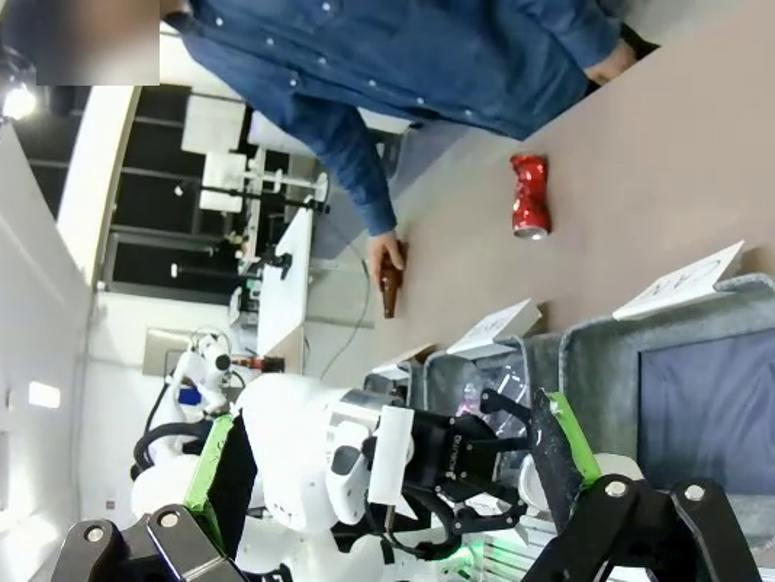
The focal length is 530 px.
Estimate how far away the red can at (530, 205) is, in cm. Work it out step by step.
True size ~ 12.7 cm
Endpoints: (529, 155), (531, 238)
Apparent size = sqrt((531 - 529)**2 + (238 - 155)**2) = 83 px
Distance = focal length * true size / apparent size = 530 * 12.7 / 83 = 81.1 cm
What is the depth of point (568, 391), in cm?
54.9
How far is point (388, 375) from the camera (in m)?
1.075
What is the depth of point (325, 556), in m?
0.982
